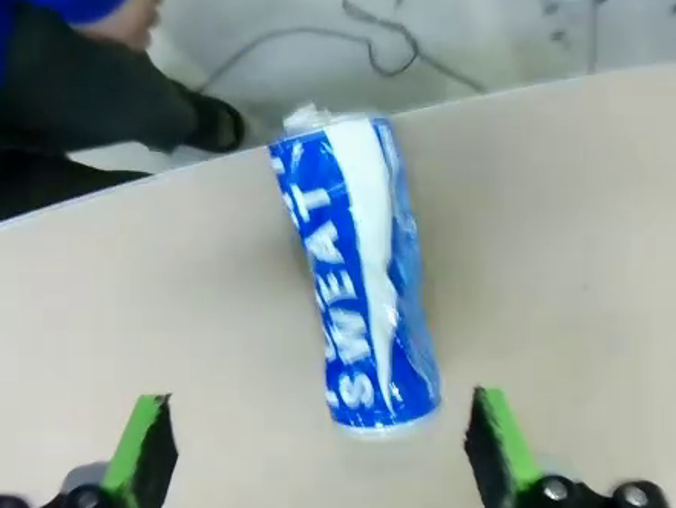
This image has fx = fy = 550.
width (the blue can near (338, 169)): 46 mm
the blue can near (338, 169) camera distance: 210 mm
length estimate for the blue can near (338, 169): 126 mm
